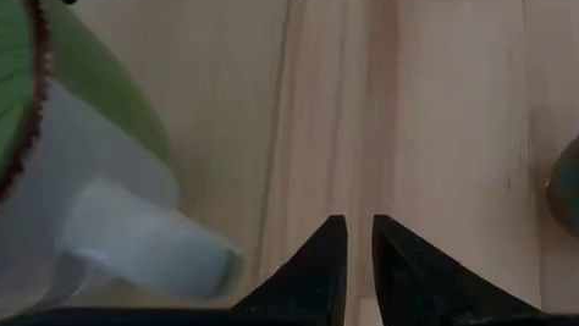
What distance separates point [48, 194] from the green mug at [9, 152]?
Answer: 9 millimetres.
which is nearer, the green mug at [9, 152] or point [111, 1]
a) the green mug at [9, 152]
b) point [111, 1]
Answer: a
Between point [496, 101] and point [48, 194], which is nearer the lens?
a) point [48, 194]
b) point [496, 101]
Answer: a
